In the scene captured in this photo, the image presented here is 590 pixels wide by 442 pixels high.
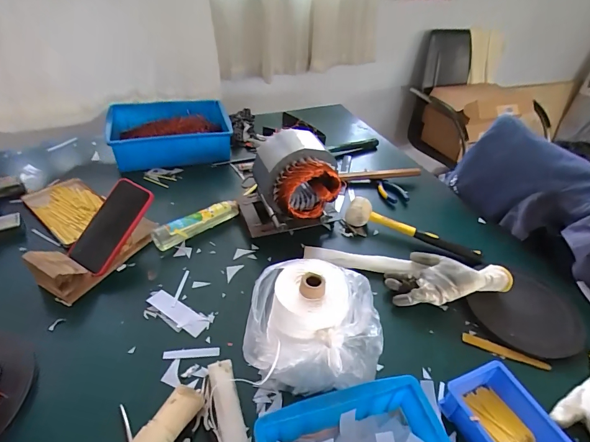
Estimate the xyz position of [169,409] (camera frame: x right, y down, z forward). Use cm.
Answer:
(-15.2, 22.9, 42.6)

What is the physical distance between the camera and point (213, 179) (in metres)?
0.822

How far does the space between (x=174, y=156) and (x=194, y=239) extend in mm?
244

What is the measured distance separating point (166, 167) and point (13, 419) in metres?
0.531

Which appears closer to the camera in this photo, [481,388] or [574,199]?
[481,388]

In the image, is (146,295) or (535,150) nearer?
(146,295)

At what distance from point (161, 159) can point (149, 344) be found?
439mm

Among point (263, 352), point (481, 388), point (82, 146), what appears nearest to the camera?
point (263, 352)

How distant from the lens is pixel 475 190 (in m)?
0.861

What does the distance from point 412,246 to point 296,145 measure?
1.061ft

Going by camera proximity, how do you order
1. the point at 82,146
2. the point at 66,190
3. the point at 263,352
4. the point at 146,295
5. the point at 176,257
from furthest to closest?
the point at 82,146 > the point at 66,190 > the point at 176,257 > the point at 146,295 > the point at 263,352

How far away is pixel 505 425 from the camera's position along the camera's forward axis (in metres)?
0.459

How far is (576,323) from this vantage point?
1.962 ft

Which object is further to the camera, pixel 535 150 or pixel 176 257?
pixel 535 150

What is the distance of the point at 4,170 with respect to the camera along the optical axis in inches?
30.62

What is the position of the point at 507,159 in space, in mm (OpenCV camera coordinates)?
(502, -144, 827)

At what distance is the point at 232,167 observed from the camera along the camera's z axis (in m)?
0.847

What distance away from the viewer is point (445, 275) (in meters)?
0.612

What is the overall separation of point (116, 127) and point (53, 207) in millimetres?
258

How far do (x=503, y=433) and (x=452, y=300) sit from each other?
198mm

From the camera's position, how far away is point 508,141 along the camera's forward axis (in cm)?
81.7

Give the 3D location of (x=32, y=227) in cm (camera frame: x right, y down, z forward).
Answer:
(-48.8, 1.2, 65.2)

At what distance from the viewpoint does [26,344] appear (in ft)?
1.613
